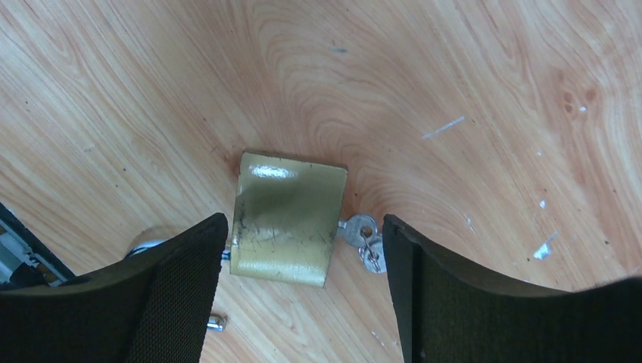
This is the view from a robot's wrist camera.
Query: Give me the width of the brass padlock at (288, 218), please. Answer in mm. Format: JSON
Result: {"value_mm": 51}
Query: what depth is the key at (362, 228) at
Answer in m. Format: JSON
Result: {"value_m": 0.168}
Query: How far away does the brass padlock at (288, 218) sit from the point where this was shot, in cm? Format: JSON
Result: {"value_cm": 15.6}
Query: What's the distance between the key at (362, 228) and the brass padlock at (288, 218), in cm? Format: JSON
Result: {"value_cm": 4.0}
